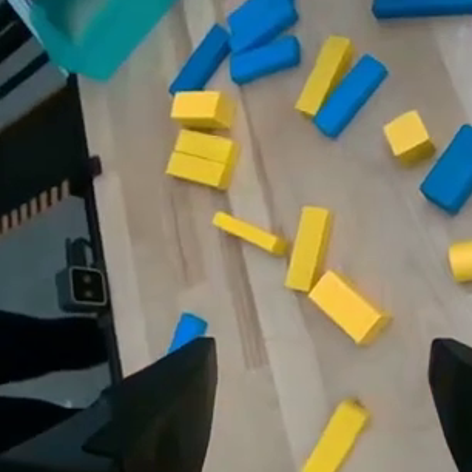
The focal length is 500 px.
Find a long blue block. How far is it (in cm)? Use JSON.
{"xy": [261, 60], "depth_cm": 49.9}
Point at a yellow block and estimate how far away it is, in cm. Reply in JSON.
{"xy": [347, 421], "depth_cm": 40.6}
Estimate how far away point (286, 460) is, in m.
0.443
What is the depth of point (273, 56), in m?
0.493
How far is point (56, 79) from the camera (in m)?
2.139
